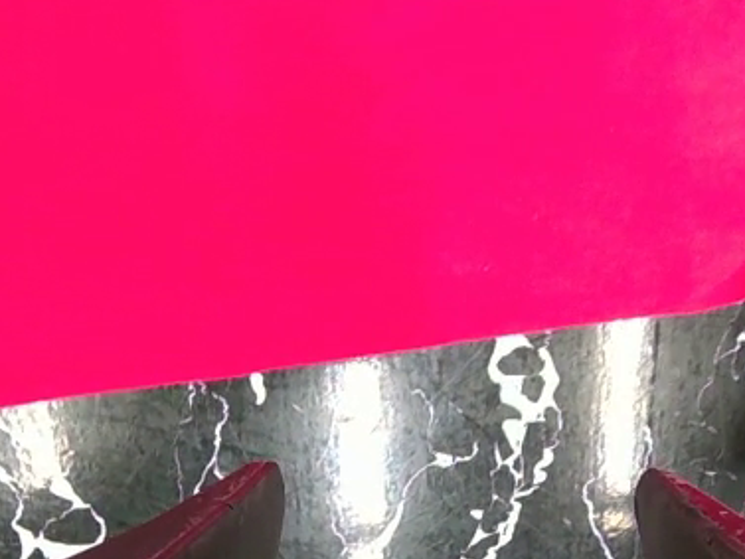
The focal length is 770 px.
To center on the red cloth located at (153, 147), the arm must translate left.
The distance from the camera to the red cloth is 21.5 cm.
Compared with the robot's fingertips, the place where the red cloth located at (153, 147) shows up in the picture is higher.
